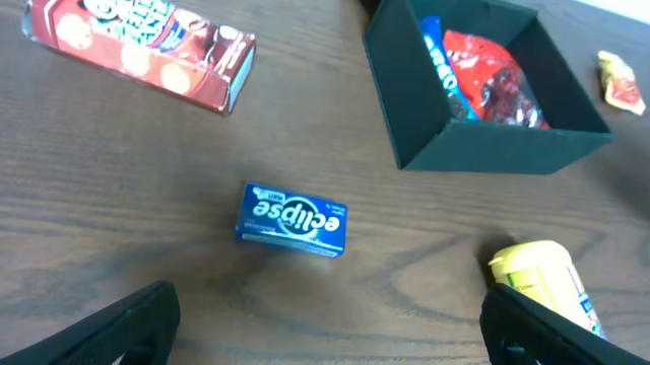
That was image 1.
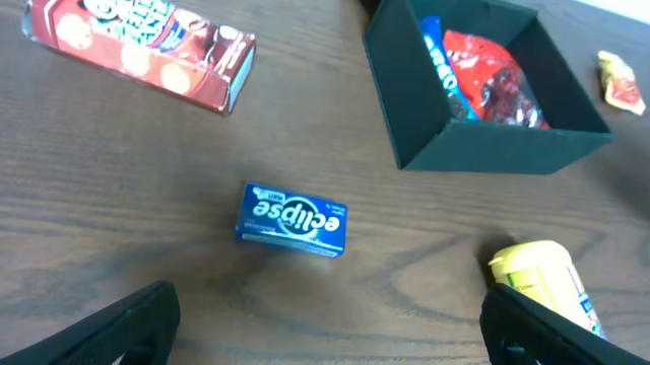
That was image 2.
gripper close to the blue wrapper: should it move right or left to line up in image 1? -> right
